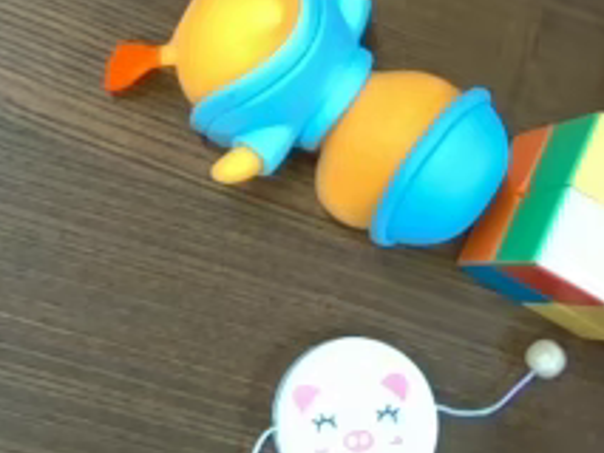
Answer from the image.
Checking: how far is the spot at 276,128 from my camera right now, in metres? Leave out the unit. 0.265
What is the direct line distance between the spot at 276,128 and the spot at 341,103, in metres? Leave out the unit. 0.020
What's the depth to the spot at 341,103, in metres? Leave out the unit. 0.266
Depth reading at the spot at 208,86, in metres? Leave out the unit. 0.258
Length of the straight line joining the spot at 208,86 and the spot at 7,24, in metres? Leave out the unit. 0.072
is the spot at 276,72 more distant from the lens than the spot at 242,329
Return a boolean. false
